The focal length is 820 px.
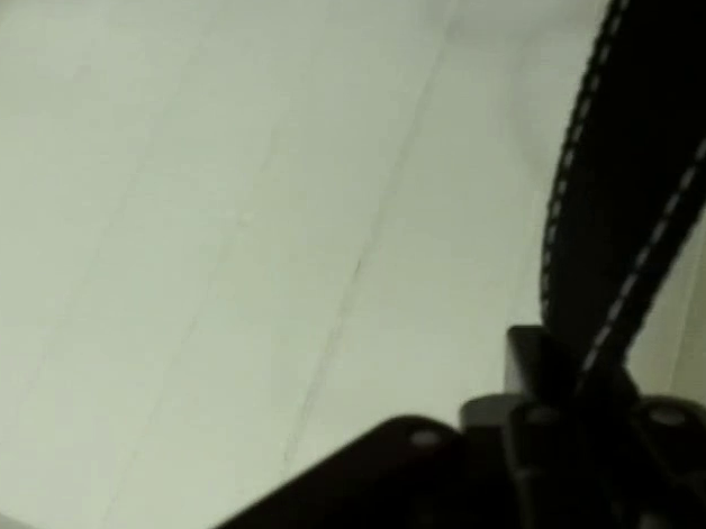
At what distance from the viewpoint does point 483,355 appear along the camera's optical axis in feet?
1.284

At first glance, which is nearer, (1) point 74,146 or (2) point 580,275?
(2) point 580,275

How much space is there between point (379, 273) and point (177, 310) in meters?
0.115

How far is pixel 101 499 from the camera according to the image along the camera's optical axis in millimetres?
427

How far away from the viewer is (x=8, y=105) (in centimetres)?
57.2

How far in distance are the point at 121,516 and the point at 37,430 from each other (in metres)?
0.075

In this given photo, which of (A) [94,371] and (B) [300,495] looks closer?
(B) [300,495]

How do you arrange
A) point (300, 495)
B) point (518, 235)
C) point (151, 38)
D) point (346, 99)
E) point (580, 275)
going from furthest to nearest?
1. point (151, 38)
2. point (346, 99)
3. point (518, 235)
4. point (580, 275)
5. point (300, 495)

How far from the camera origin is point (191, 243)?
47.5cm

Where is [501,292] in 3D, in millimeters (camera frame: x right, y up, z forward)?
(74, -14, 402)

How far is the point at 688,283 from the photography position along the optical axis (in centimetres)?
37.7

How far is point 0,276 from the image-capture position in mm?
509

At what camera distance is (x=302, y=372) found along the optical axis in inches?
16.47

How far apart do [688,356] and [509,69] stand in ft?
0.631

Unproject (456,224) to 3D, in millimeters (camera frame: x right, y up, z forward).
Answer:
(55, 21, 428)

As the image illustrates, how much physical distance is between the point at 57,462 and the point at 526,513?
399 mm

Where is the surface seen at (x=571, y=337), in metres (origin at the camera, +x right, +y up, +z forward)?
(0.039, -0.013, 0.143)

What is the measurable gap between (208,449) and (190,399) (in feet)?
0.099

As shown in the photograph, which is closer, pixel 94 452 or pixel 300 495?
pixel 300 495

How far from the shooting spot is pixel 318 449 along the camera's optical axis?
398mm

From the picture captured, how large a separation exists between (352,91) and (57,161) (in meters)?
0.194

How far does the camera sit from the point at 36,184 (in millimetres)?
532

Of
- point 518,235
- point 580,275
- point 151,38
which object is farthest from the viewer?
point 151,38
